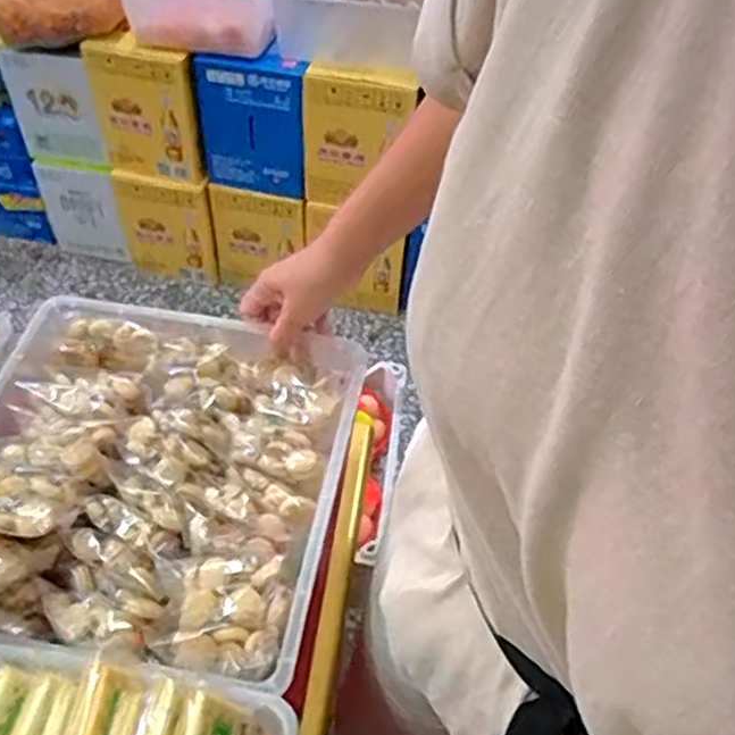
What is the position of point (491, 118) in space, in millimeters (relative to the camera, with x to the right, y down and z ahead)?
(38, -78, 237)

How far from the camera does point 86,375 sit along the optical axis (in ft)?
2.08

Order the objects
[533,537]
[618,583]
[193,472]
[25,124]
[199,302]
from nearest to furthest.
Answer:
1. [618,583]
2. [533,537]
3. [193,472]
4. [25,124]
5. [199,302]

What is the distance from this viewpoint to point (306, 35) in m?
1.54

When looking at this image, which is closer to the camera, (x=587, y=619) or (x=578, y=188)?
(x=578, y=188)

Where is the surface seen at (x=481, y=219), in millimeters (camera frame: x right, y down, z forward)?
(36, -48, 246)

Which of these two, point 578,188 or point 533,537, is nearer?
point 578,188

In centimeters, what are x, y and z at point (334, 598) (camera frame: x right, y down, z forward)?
(-2.7, 18.5, 61.0)

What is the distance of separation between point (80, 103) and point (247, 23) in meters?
0.47

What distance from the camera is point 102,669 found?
41.5cm

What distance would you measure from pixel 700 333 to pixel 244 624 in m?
0.41

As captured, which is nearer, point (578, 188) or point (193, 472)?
point (578, 188)

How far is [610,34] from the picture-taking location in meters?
0.19

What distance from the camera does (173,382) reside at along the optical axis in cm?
63.4

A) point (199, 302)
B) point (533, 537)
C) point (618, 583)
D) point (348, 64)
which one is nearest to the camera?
point (618, 583)

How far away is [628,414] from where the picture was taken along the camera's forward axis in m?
0.21

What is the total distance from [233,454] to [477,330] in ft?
1.25

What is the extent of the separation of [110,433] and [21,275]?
161.3 cm

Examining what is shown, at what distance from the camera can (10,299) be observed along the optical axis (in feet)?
6.42

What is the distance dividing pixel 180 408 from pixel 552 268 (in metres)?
0.46

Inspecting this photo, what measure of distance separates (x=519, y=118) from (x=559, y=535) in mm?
131

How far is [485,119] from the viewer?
0.784 ft

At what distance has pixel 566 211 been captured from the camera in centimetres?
21.5
